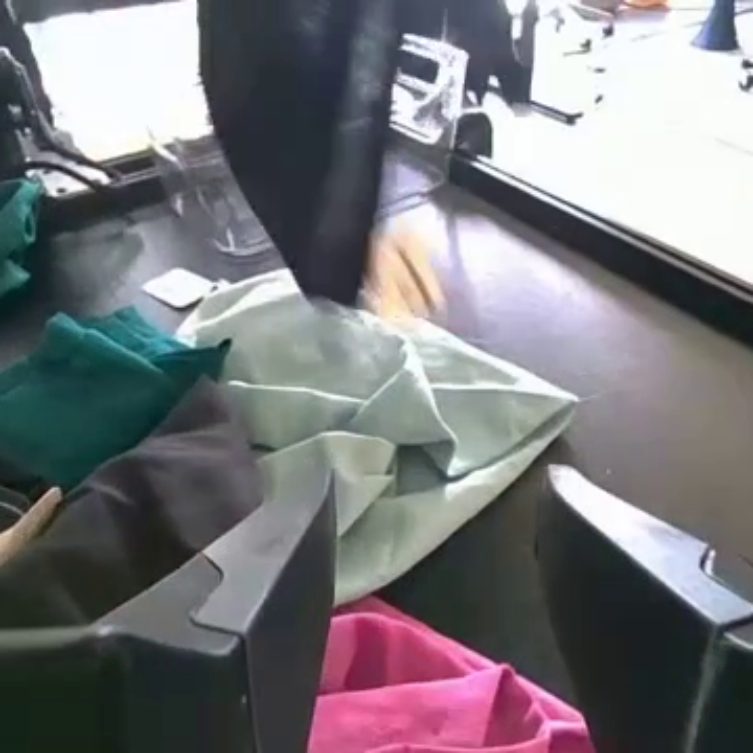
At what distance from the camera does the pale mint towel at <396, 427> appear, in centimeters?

It's roughly 32.5 cm from the lens.

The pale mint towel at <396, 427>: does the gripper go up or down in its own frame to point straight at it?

Move the gripper down.

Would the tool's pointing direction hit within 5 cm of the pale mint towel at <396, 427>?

no

